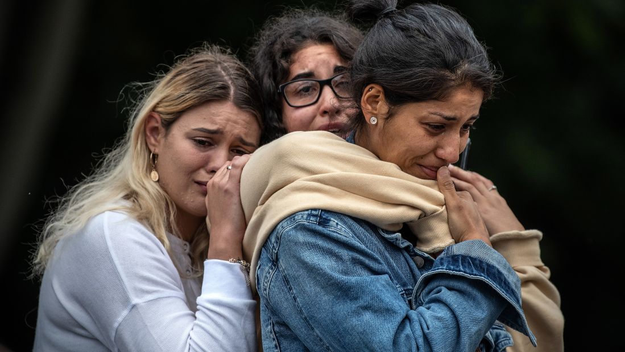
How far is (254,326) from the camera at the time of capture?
409 cm

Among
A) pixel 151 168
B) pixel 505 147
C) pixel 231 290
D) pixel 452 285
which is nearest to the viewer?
pixel 452 285

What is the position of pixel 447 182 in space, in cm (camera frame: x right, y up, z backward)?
(38, -2, -381)

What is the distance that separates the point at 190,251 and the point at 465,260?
5.81 feet

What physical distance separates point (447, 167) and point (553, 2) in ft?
15.4

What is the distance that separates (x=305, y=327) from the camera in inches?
131

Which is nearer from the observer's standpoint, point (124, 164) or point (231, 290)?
point (231, 290)

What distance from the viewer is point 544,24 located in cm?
841

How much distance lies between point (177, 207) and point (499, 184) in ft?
12.6

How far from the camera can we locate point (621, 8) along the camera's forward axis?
26.4 ft

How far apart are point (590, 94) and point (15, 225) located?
3.77m

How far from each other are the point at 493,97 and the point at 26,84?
108 inches

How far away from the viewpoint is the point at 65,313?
4.50 metres

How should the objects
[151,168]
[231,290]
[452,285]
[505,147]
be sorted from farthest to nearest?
[505,147], [151,168], [231,290], [452,285]

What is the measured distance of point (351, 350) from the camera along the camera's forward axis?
321 cm

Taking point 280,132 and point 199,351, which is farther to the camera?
point 280,132

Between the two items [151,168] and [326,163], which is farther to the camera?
[151,168]

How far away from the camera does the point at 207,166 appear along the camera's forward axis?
4.76 metres

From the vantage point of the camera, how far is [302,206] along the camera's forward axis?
345 centimetres

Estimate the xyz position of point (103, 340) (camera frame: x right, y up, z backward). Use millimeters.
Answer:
(-664, -522, -4359)

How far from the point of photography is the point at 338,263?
10.9 ft

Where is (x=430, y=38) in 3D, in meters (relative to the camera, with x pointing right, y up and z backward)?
(0.31, 0.37, -3.66)

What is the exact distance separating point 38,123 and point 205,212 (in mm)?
1989
